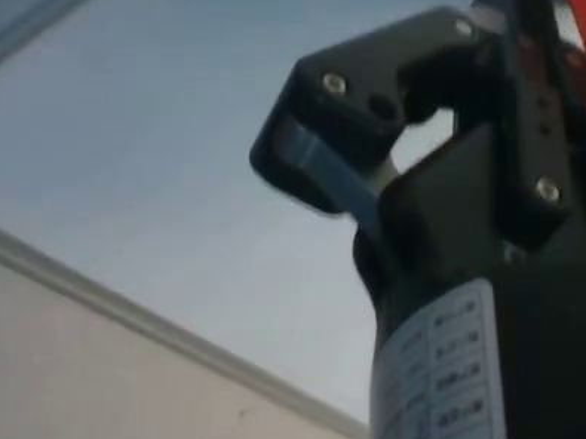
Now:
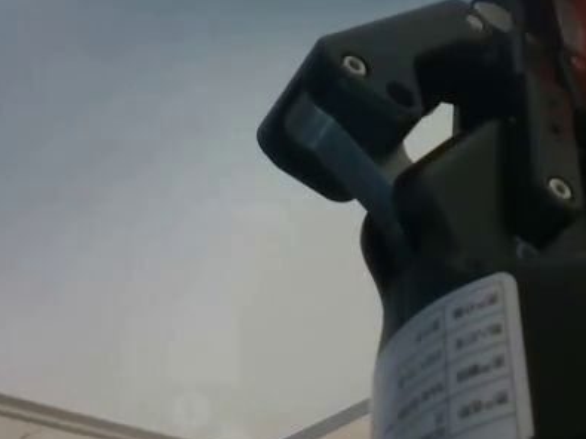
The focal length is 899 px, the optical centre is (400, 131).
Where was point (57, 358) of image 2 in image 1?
[284, 319]
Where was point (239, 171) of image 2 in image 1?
hidden
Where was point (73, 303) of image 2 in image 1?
[310, 265]
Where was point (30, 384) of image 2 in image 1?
[256, 343]
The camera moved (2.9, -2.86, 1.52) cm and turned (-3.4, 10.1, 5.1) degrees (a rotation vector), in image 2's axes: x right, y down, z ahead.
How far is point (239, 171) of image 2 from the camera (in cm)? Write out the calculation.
Match in image 1: hidden, so can't triangulate
Depth ≈ 33.3 cm
